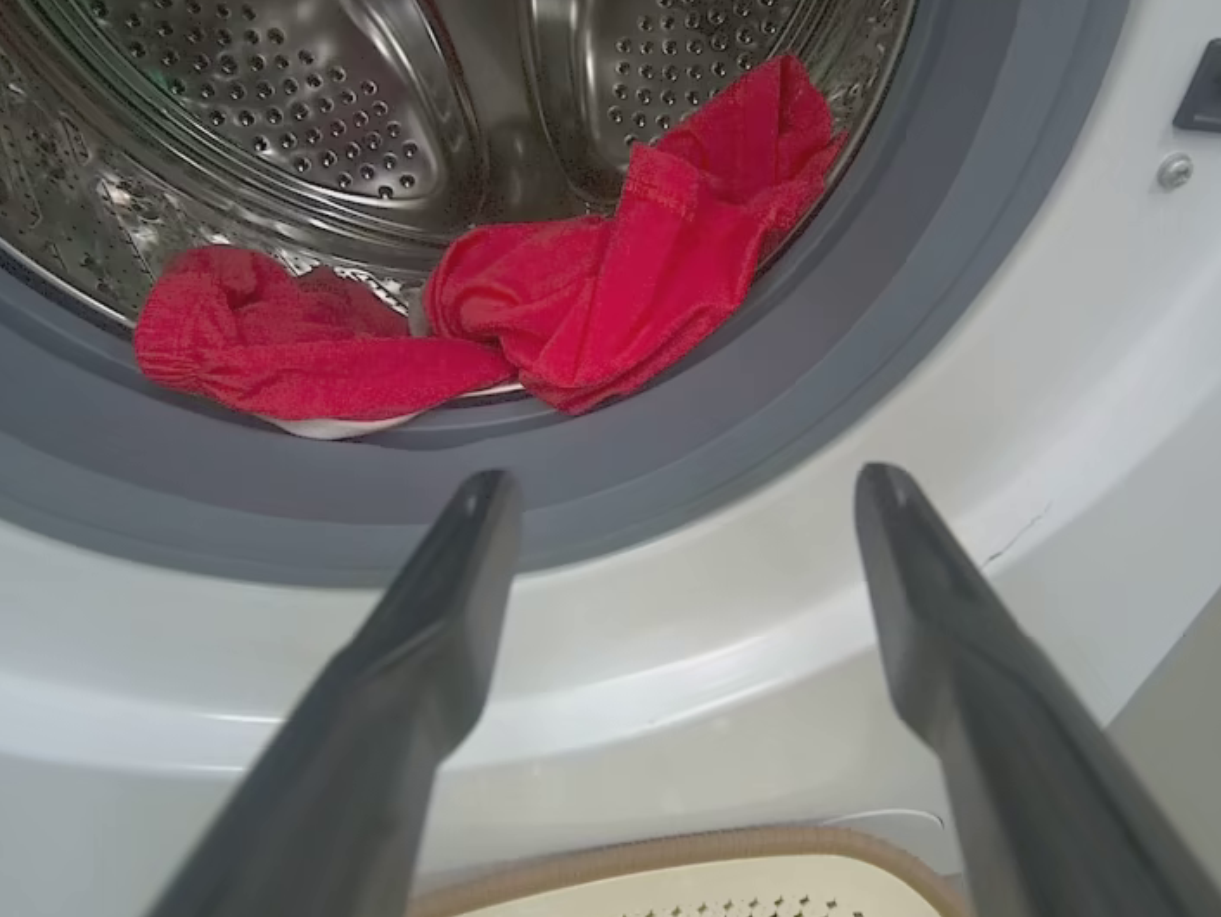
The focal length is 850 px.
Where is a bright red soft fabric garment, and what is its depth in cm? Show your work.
Pixel: (265, 341)
Edges: (146, 304), (469, 392)
Span in the image = sqrt((469 - 146)^2 + (392 - 304)^2) = 335 px
True span ≈ 10.0 cm
Depth = focal length * true span / span in the image = 850 * 10.0 / 335 = 25.4 cm
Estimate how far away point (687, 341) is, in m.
0.26
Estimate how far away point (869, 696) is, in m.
0.31
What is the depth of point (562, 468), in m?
0.25
